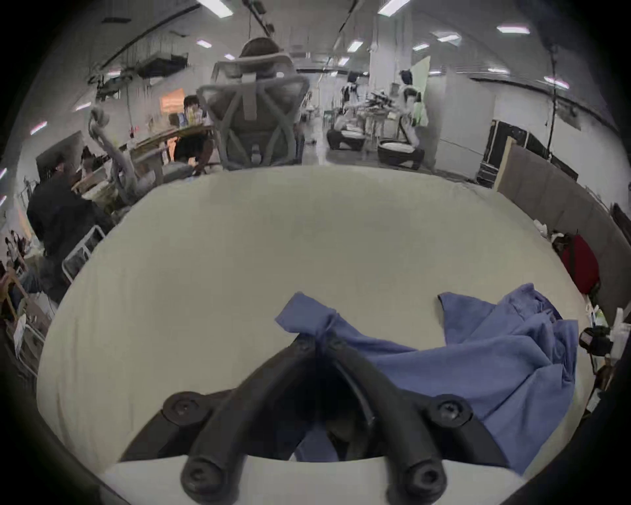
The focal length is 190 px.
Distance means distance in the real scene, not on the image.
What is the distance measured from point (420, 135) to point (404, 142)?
2.435 feet

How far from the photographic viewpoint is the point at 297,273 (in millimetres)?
307

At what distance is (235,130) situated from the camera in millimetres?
779

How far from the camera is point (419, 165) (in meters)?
2.34

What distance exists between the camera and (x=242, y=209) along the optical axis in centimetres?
46.9

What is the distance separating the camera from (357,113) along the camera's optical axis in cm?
270.7

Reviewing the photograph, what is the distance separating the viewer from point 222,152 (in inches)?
36.34

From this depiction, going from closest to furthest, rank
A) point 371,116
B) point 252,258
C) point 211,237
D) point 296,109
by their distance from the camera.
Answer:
1. point 252,258
2. point 211,237
3. point 296,109
4. point 371,116

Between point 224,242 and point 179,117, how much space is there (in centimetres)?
197.3

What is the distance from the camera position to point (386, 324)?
23.8 cm

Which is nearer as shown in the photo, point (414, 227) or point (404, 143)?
point (414, 227)

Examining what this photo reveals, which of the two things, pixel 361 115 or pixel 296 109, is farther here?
pixel 361 115

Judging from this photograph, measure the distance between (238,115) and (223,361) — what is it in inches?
37.56

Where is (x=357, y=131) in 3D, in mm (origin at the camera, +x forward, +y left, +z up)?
(3092, -814, 2379)

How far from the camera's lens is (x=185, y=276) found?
0.30m

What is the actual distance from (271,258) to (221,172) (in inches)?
25.45

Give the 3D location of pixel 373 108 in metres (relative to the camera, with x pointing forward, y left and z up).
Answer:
(2.403, -0.960, 2.402)

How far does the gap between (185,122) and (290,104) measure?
4.665 ft

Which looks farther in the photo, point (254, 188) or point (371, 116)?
point (371, 116)

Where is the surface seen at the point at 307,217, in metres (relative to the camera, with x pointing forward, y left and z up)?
(0.433, 0.021, 0.083)

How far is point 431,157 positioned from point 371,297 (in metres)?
3.30

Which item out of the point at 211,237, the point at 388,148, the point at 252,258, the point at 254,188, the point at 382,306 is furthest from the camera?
the point at 388,148

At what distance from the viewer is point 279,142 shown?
0.94 m
